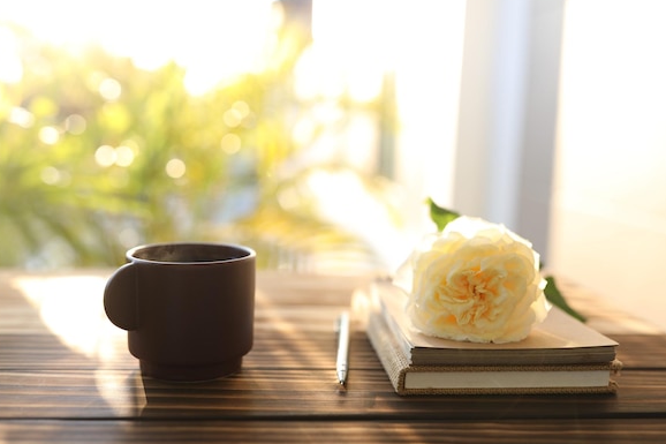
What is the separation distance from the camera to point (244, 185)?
7.36 ft

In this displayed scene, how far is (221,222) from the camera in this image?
2.40m

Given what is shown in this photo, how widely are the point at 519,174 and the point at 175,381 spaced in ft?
3.78

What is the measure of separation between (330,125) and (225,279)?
5.60ft

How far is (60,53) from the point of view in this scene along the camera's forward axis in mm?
2068

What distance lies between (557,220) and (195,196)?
1.24 meters

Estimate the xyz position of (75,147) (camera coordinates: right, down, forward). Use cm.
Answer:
(-78, -23, 193)

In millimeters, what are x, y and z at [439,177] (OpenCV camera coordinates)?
(294, -124, 1765)

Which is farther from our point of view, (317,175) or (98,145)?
(317,175)

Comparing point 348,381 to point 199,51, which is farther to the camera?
point 199,51

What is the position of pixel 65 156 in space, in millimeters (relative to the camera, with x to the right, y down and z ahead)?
(-801, -196, 1895)

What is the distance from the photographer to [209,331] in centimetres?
49

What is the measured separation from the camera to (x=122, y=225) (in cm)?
215

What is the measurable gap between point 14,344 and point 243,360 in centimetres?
22

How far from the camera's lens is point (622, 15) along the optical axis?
1.03 m

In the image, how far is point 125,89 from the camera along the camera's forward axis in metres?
2.16

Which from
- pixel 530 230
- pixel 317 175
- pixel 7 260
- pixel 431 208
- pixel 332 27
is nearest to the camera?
pixel 431 208

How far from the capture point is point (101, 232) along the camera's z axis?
2012 millimetres

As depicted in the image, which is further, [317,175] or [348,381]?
[317,175]

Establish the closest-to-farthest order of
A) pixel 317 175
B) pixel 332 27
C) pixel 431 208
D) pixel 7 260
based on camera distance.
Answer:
pixel 431 208 < pixel 7 260 < pixel 332 27 < pixel 317 175

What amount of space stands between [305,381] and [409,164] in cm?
186

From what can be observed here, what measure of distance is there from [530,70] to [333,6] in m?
1.35

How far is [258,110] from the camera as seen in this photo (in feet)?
7.08
